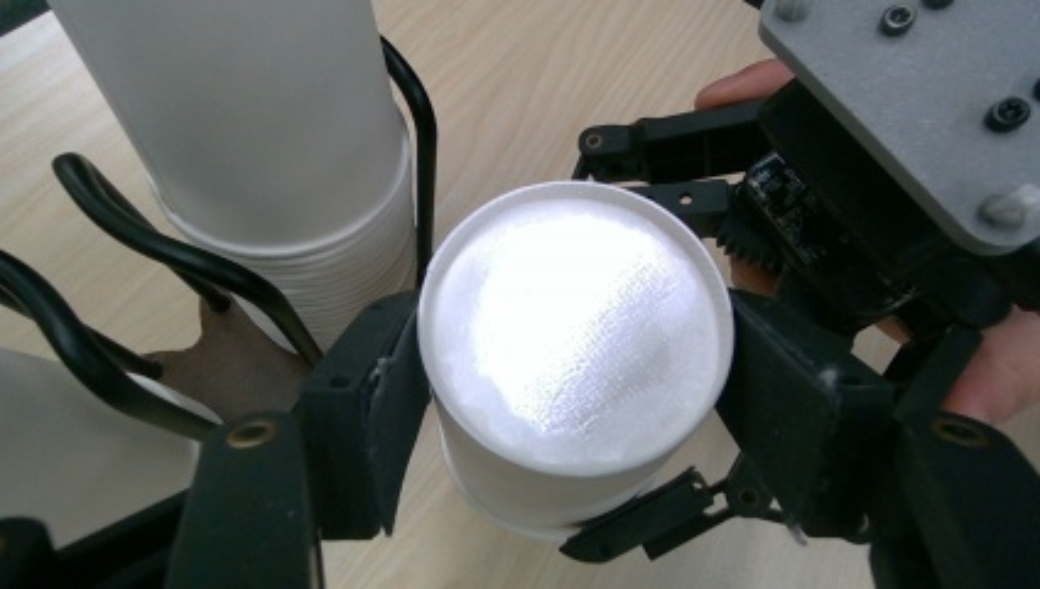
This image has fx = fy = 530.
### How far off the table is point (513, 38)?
Its height is 0.0 inches.

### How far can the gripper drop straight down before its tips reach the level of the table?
The drop is 5.7 inches.

